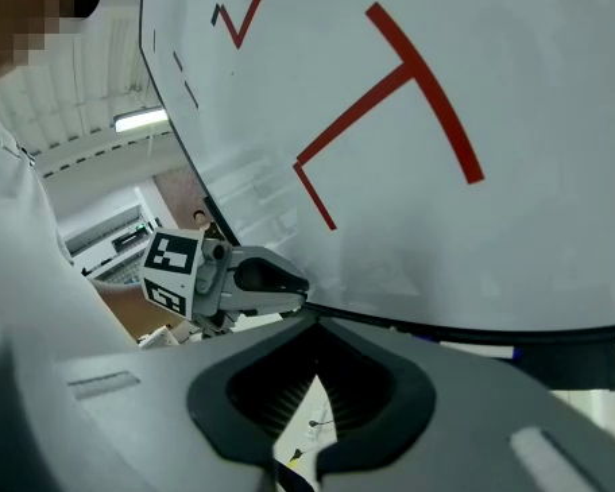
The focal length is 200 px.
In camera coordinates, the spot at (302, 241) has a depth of 28cm.
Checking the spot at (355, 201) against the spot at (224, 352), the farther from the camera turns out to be the spot at (355, 201).
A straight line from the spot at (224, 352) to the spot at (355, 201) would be 15cm long.
